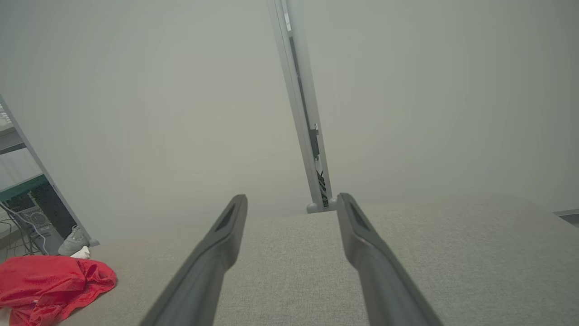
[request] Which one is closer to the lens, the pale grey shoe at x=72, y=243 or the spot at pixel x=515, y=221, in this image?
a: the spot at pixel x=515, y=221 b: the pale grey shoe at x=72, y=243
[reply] a: the spot at pixel x=515, y=221
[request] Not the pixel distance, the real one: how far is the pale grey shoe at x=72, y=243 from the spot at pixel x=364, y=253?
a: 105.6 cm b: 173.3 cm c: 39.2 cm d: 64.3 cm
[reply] b: 173.3 cm
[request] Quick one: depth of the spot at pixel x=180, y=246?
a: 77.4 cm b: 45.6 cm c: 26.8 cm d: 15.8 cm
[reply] b: 45.6 cm
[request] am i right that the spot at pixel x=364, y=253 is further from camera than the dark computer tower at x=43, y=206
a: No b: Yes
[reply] a: No
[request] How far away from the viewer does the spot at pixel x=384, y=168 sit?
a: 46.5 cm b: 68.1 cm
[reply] b: 68.1 cm
